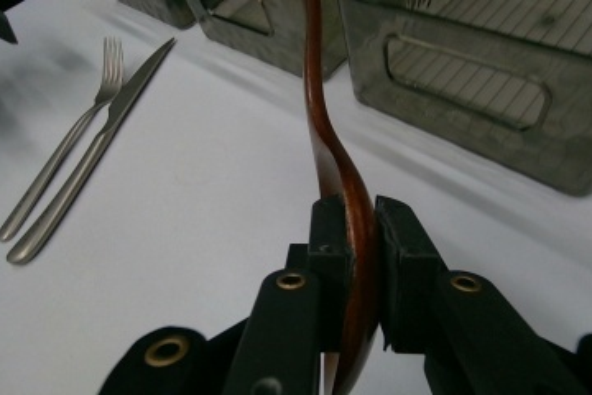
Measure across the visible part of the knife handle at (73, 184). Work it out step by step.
Physical size ≈ 11.1 cm
Edges: (16, 262), (112, 133)
Apparent size = sqrt((112 - 16)^2 + (262 - 133)^2) = 161 px
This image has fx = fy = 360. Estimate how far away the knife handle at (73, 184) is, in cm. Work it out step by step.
Distance = focal length * physical size / apparent size = 360 * 11.1 / 161 = 24.8 cm
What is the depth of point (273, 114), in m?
0.257
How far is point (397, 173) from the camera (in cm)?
20.8
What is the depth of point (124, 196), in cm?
24.6
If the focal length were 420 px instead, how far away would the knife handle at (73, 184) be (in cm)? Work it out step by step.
Distance = focal length * physical size / apparent size = 420 * 11.1 / 161 = 29.0 cm
